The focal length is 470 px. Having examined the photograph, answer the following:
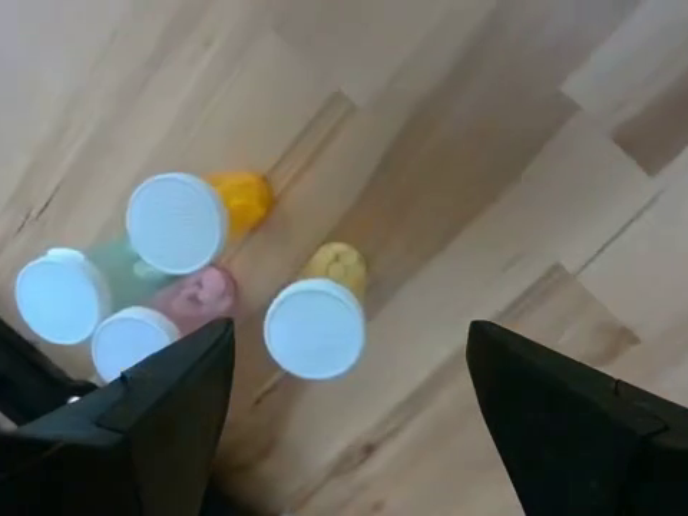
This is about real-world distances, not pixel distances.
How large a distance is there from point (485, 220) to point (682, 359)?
3.69 inches

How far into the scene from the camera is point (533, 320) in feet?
0.603

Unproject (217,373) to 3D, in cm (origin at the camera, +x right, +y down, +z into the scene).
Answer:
(-2.5, 2.2, 8.8)

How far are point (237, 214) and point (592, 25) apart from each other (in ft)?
0.438

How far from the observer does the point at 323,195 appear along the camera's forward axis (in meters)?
0.179

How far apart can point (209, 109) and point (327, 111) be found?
45mm

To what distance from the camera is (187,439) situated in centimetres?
7.3

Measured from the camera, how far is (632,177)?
167 millimetres

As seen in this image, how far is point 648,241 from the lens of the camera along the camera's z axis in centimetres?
17.2

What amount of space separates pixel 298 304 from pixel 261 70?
3.74 inches

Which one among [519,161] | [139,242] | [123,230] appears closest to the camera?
[139,242]

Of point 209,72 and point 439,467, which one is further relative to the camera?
point 439,467

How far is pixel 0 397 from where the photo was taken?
0.197 meters

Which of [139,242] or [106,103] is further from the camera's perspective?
[106,103]

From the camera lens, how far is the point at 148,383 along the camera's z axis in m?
0.069

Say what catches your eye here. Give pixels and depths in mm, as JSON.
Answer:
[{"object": "yellow bottle", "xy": [316, 326], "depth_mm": 123}, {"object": "pink bottle", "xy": [136, 340], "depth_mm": 129}, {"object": "orange bottle", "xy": [179, 221], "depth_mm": 120}, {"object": "pale teal bottle", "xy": [62, 295], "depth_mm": 127}]

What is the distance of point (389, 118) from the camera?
169mm

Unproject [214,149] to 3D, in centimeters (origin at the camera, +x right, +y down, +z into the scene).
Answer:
(-5.1, -4.2, 17.8)
